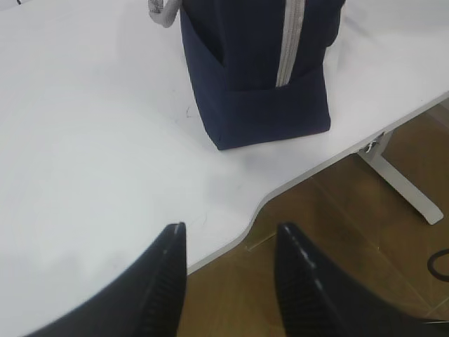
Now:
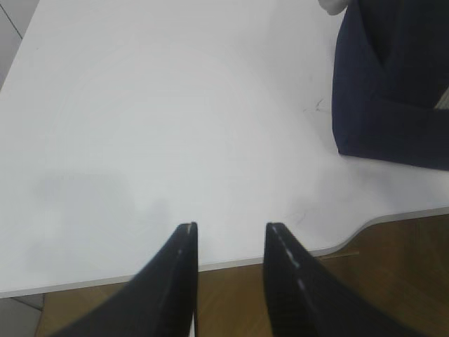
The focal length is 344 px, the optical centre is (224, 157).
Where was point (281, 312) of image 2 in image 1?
on the gripper
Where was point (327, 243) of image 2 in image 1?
[234, 234]
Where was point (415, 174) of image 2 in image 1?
[285, 146]
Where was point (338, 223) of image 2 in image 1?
[237, 212]
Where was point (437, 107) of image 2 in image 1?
[277, 85]
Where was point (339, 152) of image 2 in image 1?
[218, 149]
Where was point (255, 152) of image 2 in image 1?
[143, 175]
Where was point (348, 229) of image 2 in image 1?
[247, 214]
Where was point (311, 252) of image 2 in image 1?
[222, 248]
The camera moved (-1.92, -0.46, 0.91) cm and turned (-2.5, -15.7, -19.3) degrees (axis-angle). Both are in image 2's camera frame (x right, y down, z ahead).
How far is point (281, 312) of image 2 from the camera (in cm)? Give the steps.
In image 1: it moves with the camera, so can't triangulate
Depth ≈ 9.3 cm
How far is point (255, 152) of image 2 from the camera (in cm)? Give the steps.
In image 1: (143, 175)
Lens distortion: small
Corrected for the turn = (143, 175) rotated by (2.5, 15.7, 19.3) degrees = (238, 148)
Parallax in x = 238 - 255 = -17 px
Pixels from centre = 238 - 224 = 14 px
Depth = (focal length * move right - pixels from centre * move ahead) / parallax = (344 * (-1.92) - 14 * 0.91) / (-17) = (-660.48 - 12.74) / (-17) = -673.22 / (-17) = 39.6 cm
